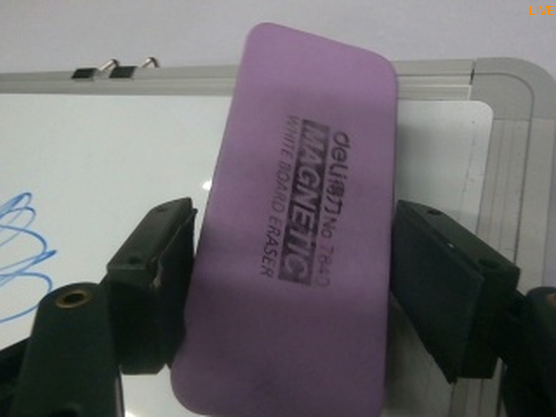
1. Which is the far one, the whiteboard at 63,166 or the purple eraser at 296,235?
the whiteboard
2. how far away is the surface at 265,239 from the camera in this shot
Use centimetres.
8.9 cm
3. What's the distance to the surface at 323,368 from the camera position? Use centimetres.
8.2 cm
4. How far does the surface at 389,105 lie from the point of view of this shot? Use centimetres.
10.9 cm
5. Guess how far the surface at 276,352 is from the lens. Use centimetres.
8.2 cm
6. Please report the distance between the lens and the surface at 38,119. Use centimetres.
22.6 cm
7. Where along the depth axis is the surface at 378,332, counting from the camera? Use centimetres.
8.6 cm
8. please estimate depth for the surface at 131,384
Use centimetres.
12.7 cm
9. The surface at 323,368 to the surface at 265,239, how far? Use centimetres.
3.1 cm
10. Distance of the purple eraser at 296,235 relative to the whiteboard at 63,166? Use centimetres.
16.7 cm
